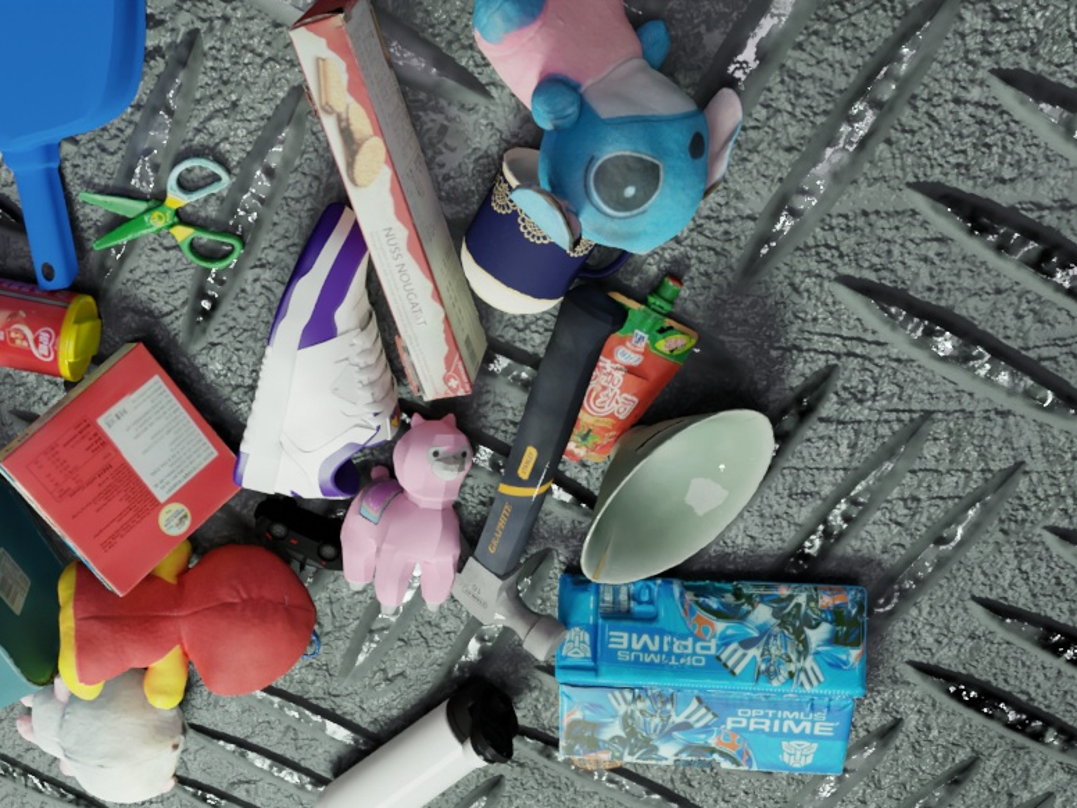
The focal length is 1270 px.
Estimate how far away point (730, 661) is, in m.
1.010
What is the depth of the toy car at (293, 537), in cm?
106.0
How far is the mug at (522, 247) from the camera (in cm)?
87.1
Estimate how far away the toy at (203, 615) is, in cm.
106.5
